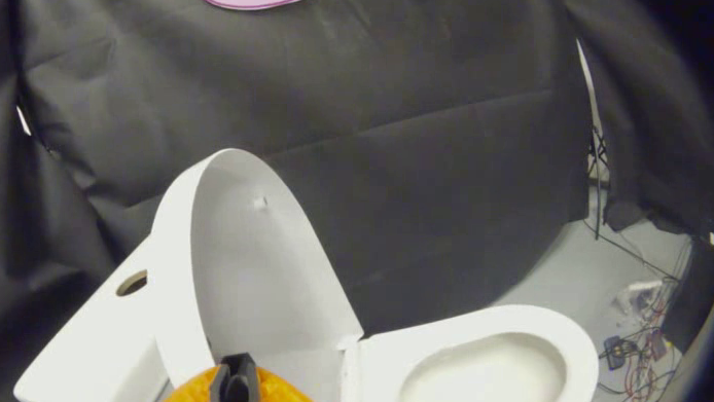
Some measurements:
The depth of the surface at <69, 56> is 38.9 centimetres.
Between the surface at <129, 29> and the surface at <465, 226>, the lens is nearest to the surface at <129, 29>.
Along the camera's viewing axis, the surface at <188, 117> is 52.4 centimetres out.
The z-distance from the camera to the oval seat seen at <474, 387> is 47.7 centimetres.
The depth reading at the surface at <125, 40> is 43.4 centimetres.
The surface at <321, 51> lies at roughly 56.7 centimetres from the camera.
